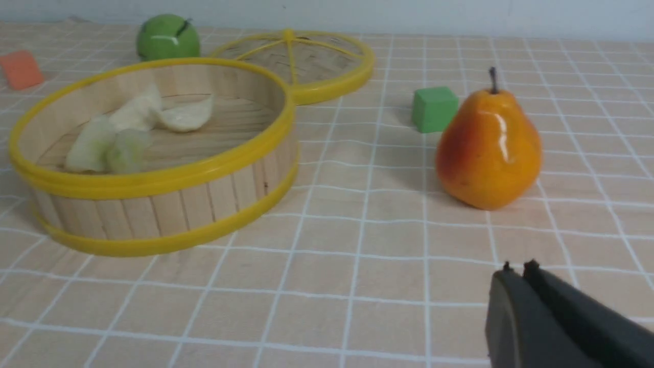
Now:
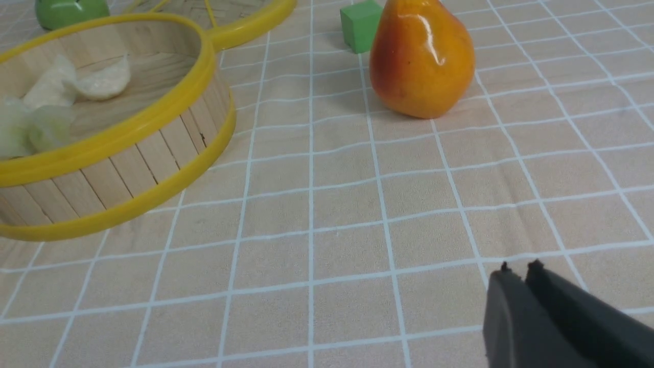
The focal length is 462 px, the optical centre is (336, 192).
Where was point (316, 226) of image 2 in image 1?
[356, 293]
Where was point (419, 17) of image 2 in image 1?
[497, 116]
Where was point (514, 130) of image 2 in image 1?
[570, 239]
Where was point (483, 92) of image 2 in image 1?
[542, 194]
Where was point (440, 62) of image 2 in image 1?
[509, 161]
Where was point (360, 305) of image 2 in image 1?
out of view
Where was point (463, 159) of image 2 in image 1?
[514, 257]
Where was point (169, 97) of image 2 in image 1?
[244, 144]
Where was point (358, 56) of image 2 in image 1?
[423, 136]
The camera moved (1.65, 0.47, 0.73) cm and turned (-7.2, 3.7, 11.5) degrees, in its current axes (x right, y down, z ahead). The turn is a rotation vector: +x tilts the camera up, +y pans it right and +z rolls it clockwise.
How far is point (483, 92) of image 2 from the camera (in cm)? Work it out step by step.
Match in image 1: (542, 194)
Lens distortion: small
Without the rotation = (542, 194) rotated by (7.2, -3.7, -11.5) degrees = (500, 99)
Shift in x = 500 - 483 = 17 px
Pixels from centre = 500 - 336 = 164 px
Depth = (focal length · move right - pixels from centre · move ahead) / shift = (462 · 1.65 - 164 · 0.73) / 17 = (762.3 - 119.72) / 17 = 642.58 / 17 = 37.8 cm
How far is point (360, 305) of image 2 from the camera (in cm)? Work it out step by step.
Match in image 1: out of view, so can't triangulate
Estimated depth ≈ 25.6 cm
